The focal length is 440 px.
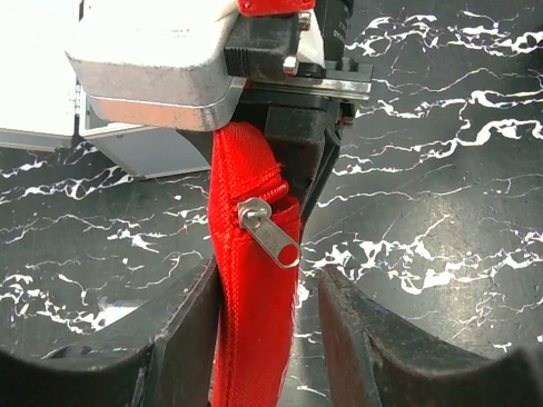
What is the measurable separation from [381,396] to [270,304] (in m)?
0.09

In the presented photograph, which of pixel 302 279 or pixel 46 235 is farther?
pixel 46 235

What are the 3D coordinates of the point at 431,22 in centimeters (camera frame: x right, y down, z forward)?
(18.9, -21.3, 51.9)

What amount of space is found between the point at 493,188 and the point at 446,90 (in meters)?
0.12

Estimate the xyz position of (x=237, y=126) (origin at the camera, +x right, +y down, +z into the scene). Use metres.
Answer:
(-0.010, -0.023, 0.130)

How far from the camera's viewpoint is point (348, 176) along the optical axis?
0.47 meters

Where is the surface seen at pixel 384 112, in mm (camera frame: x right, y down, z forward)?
(126, -101, 491)

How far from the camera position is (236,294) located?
0.446ft

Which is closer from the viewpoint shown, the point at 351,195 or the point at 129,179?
the point at 351,195

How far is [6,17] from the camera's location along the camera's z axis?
0.44 metres

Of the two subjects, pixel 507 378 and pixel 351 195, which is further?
pixel 351 195

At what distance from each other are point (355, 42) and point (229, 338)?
1.521 feet

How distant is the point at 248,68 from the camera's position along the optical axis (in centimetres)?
11.1

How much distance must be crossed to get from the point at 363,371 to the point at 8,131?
0.40m

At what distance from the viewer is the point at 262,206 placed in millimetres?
130

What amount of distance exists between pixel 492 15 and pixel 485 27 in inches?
0.75

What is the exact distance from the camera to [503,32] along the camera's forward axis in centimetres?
50.1

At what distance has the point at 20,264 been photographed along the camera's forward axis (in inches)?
19.55

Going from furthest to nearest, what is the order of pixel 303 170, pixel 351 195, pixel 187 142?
pixel 351 195 > pixel 187 142 > pixel 303 170

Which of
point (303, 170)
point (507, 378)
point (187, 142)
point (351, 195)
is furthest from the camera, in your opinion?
point (351, 195)

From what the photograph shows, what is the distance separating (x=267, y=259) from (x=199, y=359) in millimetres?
42

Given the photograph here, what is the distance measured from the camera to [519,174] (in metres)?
0.45

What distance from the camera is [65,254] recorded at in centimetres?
49.2
